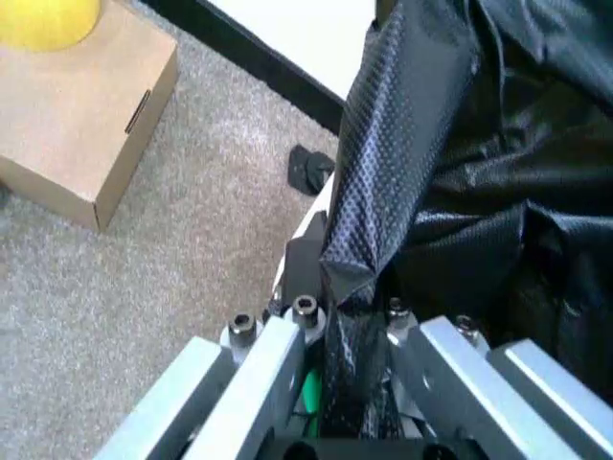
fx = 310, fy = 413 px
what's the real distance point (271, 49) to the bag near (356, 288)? 41.9 cm
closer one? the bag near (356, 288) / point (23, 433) the bag near (356, 288)
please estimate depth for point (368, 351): 9.0 cm
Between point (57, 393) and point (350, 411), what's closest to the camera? point (350, 411)
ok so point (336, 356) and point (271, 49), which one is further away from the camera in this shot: point (271, 49)
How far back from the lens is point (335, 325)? 9.0 cm
